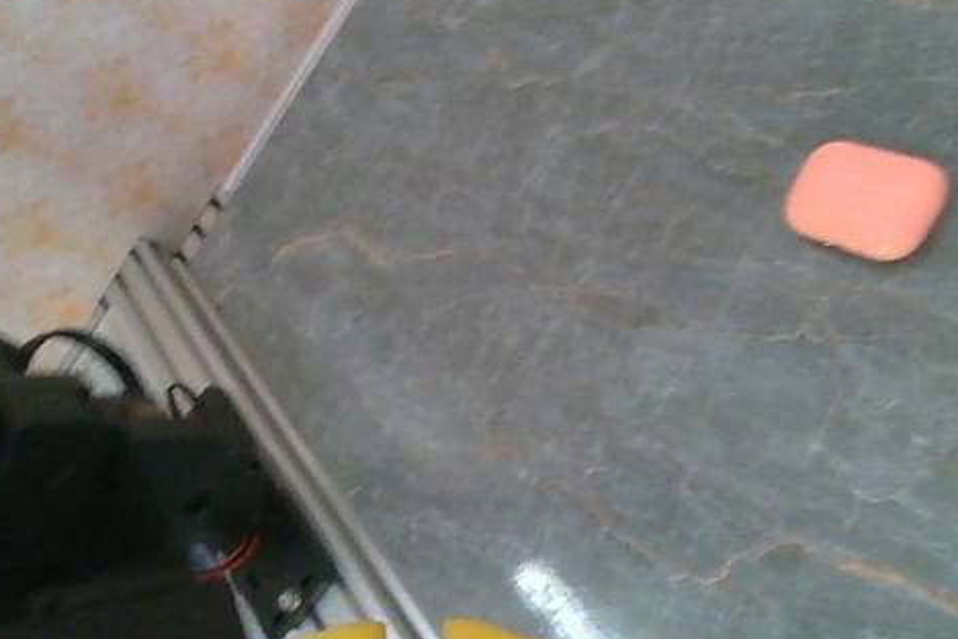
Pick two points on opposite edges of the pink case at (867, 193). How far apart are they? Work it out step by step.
Real span ≈ 4.7 cm
Edges: (852, 255), (878, 148)
Span in pixels = √((878 − 852)² + (255 − 148)²) = 110 px
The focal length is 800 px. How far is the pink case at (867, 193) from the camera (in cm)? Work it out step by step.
Distance from the camera = focal length × real span / span in pixels = 800 × 4.7 / 110 = 34.2 cm
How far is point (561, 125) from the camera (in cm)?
47.7
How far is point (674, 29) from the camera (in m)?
0.443
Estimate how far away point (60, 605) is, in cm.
13.6
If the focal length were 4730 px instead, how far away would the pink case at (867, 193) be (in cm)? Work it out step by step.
Distance from the camera = focal length × real span / span in pixels = 4730 × 4.7 / 110 = 202.1 cm
